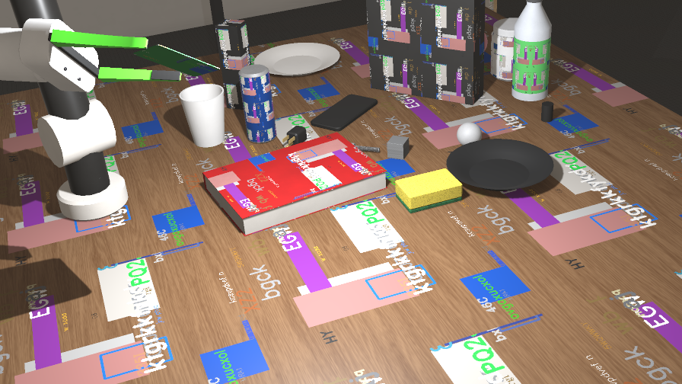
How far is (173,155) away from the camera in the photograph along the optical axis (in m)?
1.499

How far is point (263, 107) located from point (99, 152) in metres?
0.306

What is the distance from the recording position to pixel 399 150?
1418 mm

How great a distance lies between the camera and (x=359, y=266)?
1169 mm

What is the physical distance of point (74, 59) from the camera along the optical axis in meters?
0.991

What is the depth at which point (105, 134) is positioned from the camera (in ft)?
4.226

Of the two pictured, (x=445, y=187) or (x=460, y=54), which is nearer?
(x=445, y=187)

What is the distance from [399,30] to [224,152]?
1.339ft

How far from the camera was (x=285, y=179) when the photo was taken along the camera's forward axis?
1.330 m

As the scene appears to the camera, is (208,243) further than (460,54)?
No

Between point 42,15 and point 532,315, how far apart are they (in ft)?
2.615

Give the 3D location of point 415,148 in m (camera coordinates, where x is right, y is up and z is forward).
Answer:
(0.130, 0.076, 1.459)

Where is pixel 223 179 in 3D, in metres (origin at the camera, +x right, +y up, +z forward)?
(-0.188, 0.020, 1.344)

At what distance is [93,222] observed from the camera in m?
1.317

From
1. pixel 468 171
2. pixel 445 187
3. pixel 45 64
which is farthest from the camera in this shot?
pixel 468 171

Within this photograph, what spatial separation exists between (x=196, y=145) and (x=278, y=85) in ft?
0.932

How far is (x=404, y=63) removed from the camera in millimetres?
1624
